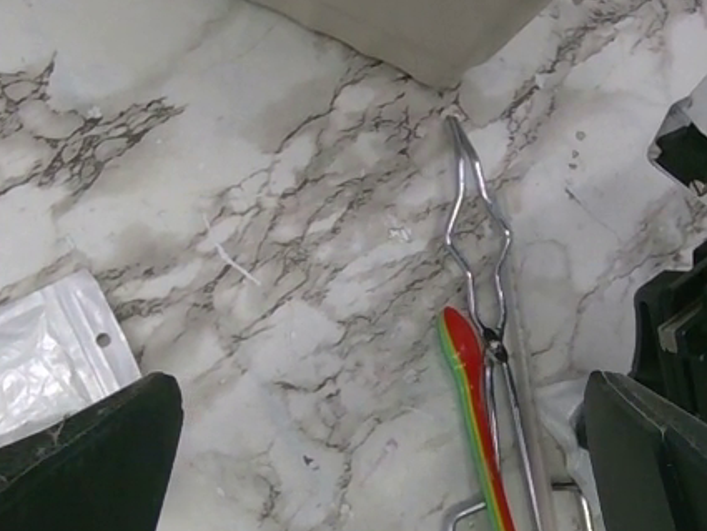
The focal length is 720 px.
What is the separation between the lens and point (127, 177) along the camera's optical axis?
330 millimetres

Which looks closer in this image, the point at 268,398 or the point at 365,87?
the point at 268,398

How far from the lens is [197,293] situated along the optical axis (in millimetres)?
326

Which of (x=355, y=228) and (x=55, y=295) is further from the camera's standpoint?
(x=355, y=228)

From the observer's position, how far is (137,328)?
0.317m

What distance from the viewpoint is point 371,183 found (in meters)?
0.355

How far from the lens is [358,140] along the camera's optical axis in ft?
1.176

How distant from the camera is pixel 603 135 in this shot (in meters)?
0.393

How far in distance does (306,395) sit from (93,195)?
0.127 m

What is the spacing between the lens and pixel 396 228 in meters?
0.353

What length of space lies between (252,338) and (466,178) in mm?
135

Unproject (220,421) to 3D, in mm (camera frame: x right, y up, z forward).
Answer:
(-57, -68, 316)

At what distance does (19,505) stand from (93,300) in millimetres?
231

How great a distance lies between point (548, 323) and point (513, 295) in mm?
24

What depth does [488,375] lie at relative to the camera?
34.2cm

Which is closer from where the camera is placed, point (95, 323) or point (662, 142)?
point (662, 142)

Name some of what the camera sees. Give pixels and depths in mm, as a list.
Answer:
- red plastic spoon (478, 405): 336 mm

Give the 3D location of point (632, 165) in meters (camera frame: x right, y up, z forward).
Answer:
(0.157, 0.056, 0.393)
